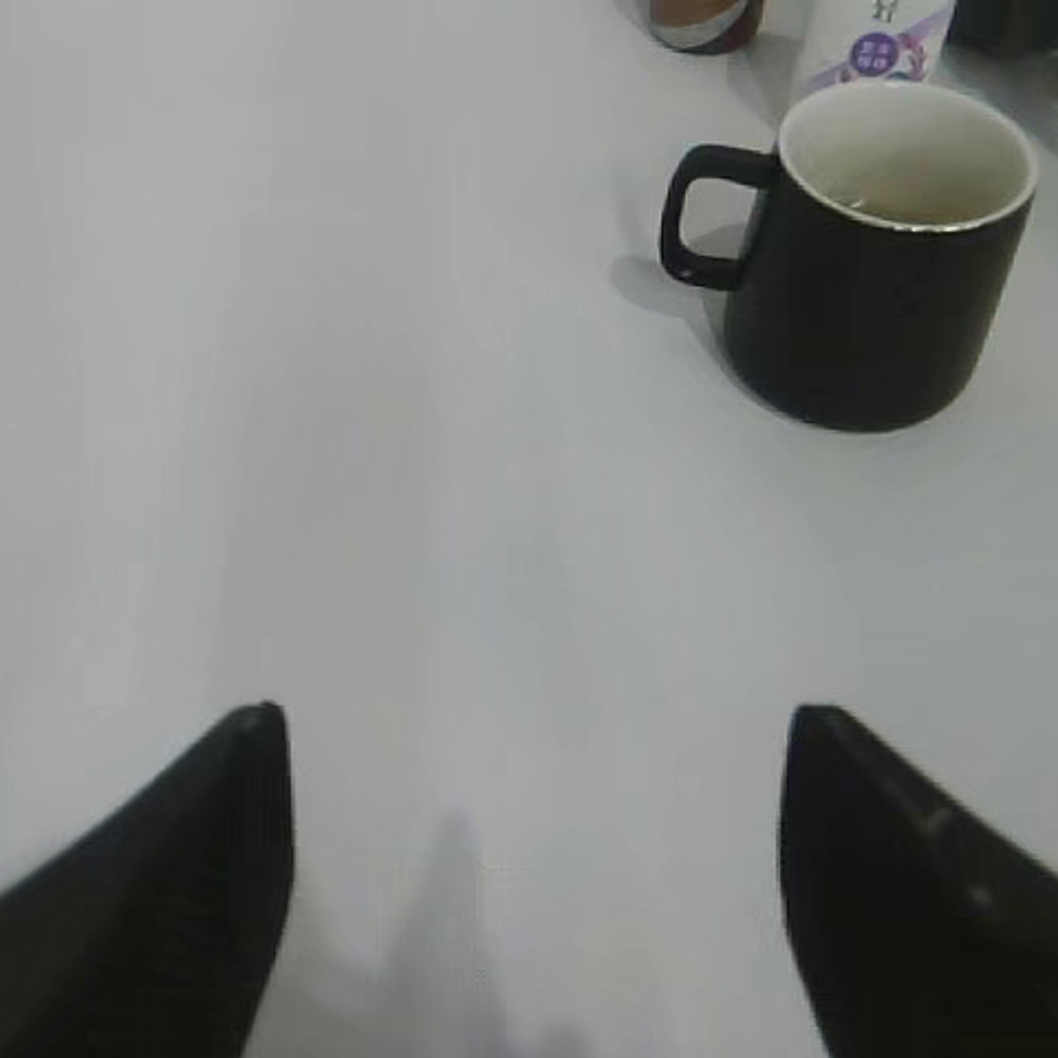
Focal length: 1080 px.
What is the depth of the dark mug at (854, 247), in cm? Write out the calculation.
Actual size ≈ 11.3 cm
Edge pixels: (670, 184), (1000, 297)
Size in pixels = √((1000 − 670)² + (297 − 184)²) = 349 px
Depth = focal length × actual size / size in pixels = 1080 × 11.3 / 349 = 35.0 cm
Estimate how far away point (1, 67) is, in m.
0.53
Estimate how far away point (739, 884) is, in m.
0.28
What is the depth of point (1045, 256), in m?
0.44
